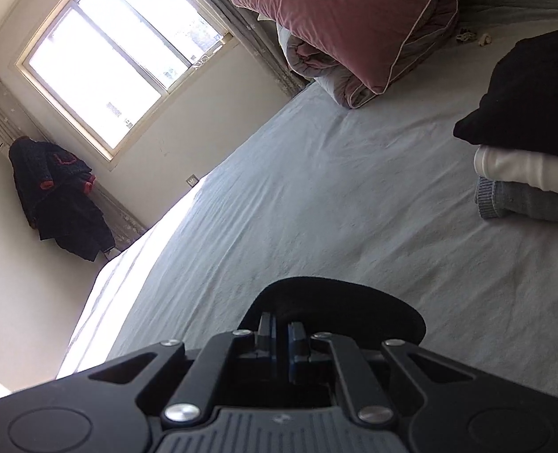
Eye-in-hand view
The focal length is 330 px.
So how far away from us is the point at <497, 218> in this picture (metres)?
0.291
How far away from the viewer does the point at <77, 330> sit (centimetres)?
123.8
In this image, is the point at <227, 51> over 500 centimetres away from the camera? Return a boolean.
False
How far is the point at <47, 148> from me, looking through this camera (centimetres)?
207.6
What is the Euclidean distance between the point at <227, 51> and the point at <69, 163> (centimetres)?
146.9
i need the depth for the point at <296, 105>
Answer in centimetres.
128.7
